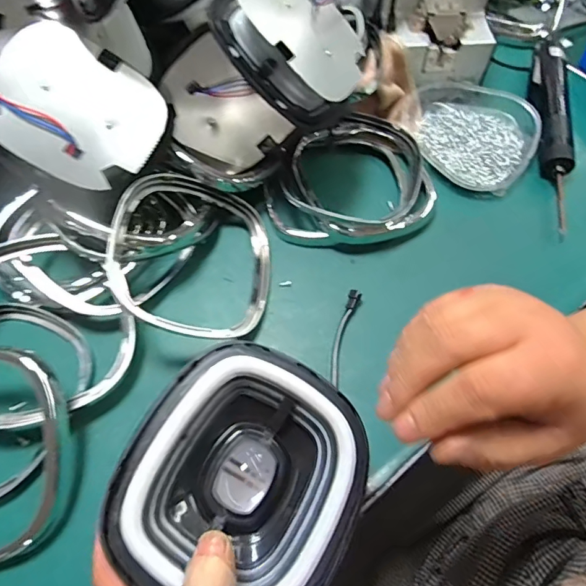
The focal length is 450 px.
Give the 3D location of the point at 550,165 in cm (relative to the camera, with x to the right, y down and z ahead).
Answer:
(28.0, -13.9, 47.5)

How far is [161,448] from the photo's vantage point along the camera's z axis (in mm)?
278

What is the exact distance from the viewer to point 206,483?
11.40 inches

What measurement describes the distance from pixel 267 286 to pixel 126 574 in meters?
0.244

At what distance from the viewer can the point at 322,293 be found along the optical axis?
0.435 metres

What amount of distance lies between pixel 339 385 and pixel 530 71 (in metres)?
0.465

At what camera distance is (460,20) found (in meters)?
0.469

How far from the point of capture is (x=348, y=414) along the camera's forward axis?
29.8cm

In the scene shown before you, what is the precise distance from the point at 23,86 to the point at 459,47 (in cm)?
43.5

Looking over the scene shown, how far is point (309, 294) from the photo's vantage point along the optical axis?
0.434 metres

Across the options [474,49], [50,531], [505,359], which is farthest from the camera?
[474,49]

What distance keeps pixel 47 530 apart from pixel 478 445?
31.9 centimetres

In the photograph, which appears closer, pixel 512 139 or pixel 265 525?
pixel 265 525

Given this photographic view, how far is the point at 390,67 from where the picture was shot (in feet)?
1.581

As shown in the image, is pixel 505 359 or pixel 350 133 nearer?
pixel 505 359

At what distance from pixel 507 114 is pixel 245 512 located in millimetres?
496

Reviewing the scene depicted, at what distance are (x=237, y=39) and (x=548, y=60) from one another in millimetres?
403

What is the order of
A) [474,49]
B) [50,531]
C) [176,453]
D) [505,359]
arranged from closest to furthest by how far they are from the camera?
[505,359] → [176,453] → [50,531] → [474,49]

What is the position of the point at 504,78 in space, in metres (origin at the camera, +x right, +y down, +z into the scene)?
(0.272, -0.276, 0.556)

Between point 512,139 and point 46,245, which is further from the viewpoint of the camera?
point 512,139

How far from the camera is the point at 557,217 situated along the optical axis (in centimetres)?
45.3

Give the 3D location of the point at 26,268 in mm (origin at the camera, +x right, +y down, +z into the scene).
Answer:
(-235, -22, 407)

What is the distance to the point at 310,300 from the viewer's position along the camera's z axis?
0.432 m
